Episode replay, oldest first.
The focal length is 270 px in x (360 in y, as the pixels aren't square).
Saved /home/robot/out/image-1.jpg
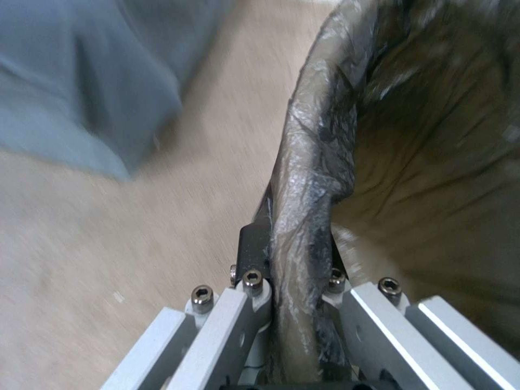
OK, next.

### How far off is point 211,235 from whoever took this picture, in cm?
Roughly 49.3 centimeters.

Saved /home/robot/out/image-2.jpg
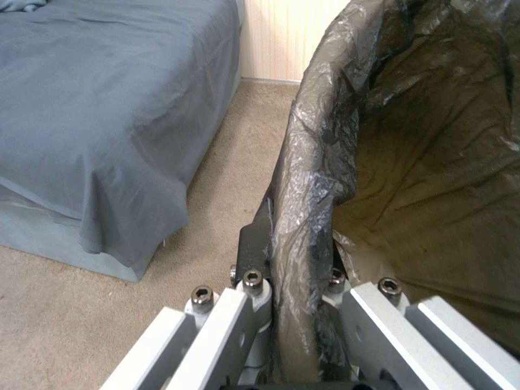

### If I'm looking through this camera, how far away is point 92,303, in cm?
It's roughly 53.4 centimeters from the lens.

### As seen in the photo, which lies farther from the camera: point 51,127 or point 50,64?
The farther one is point 50,64.

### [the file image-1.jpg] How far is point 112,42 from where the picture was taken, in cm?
Looks like 35.6 centimeters.

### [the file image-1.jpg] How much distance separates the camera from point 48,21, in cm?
That's 32.5 centimeters.

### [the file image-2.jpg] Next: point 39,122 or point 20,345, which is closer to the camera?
Pretty sure it's point 39,122.

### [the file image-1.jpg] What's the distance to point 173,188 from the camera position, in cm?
Its depth is about 54.4 centimeters.

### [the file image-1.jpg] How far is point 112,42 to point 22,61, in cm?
I get 11.7 centimeters.

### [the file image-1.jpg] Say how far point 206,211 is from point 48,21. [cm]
31.3 centimeters

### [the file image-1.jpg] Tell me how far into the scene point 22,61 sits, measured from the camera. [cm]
Close to 34.4 centimeters.

